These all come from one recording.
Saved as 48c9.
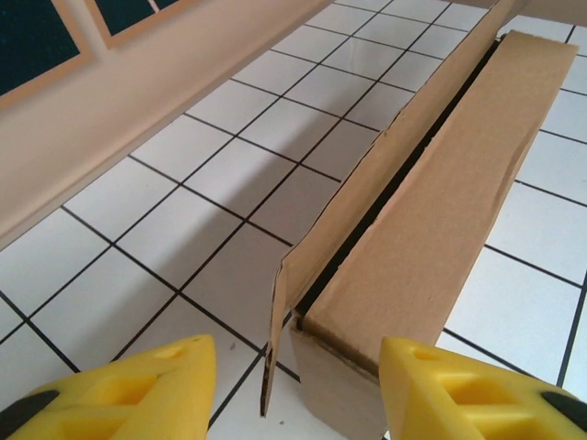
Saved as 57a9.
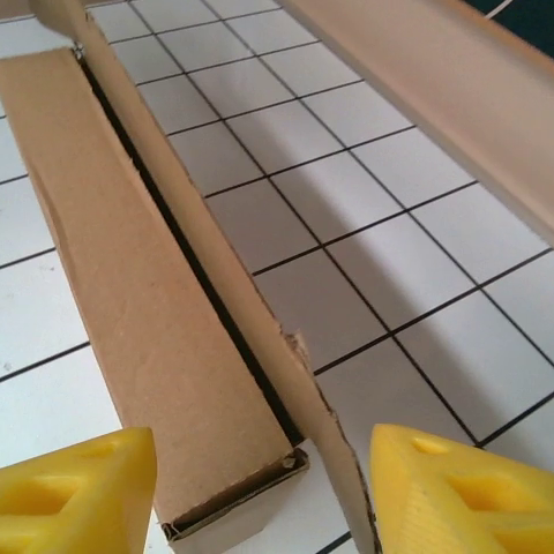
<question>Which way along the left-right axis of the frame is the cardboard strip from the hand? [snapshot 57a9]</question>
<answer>left</answer>
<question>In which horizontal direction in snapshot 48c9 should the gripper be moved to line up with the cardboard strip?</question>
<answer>right</answer>
